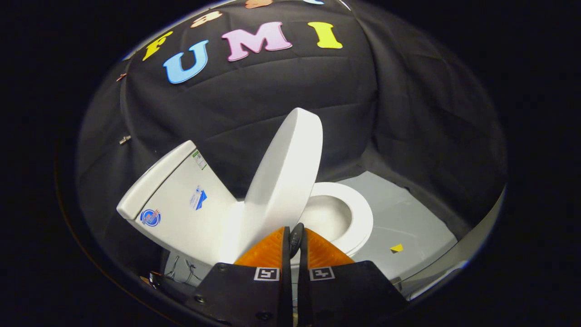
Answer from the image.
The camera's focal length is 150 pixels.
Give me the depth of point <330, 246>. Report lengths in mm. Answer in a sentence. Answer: The range from the camera to point <330, 246> is 100 mm.
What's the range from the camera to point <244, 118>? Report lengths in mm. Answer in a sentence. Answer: In camera coordinates, point <244, 118> has a depth of 702 mm.
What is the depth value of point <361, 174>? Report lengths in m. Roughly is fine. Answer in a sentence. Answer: Relative to the camera, point <361, 174> sits at a depth of 0.94 m.
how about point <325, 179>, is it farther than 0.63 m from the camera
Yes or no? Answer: Yes.
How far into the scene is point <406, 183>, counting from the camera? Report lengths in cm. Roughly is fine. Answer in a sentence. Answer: Point <406, 183> sits 72 cm from the camera.
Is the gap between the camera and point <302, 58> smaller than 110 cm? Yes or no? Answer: Yes.
